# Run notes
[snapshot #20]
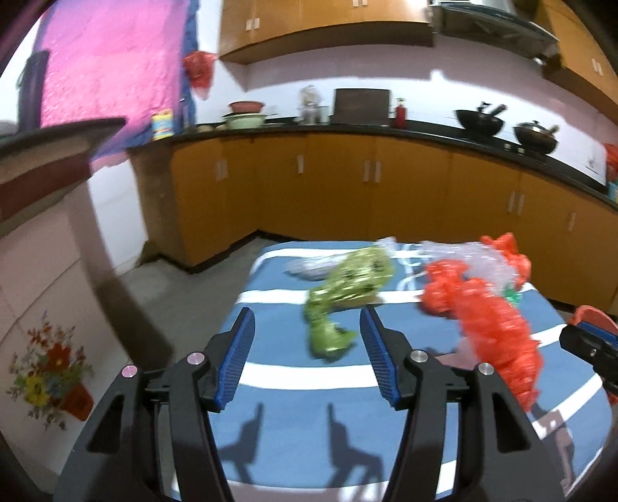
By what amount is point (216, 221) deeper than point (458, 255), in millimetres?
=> roughly 996 mm
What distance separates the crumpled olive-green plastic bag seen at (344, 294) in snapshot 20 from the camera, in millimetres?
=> roughly 299 mm
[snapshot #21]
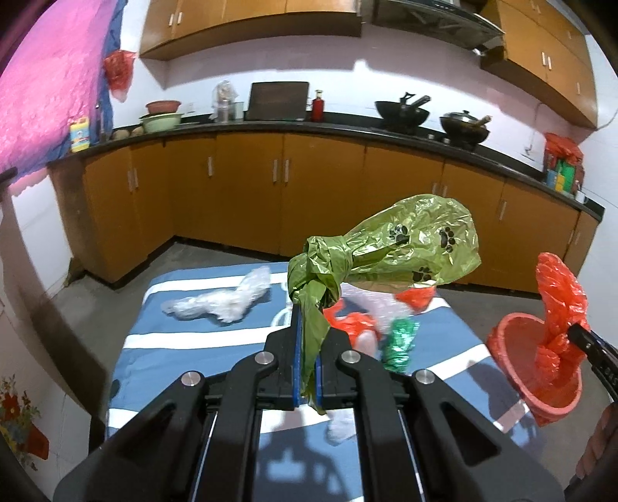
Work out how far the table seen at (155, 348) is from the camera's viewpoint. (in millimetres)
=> roughly 268 mm
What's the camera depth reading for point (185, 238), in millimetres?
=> roughly 1521 mm
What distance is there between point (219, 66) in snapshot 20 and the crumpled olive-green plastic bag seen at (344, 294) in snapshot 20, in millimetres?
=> roughly 2136 mm
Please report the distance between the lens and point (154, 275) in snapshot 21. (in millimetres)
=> roughly 1175 mm
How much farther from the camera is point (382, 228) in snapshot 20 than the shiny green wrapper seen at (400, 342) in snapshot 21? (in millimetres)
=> 930 mm
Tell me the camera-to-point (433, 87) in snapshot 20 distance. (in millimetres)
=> roughly 1159 mm
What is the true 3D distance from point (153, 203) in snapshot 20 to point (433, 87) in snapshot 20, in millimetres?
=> roughly 1943 mm
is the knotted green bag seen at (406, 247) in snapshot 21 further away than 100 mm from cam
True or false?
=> true
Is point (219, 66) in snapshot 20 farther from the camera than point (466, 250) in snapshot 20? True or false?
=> true
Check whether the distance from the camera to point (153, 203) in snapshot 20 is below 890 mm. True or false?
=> false
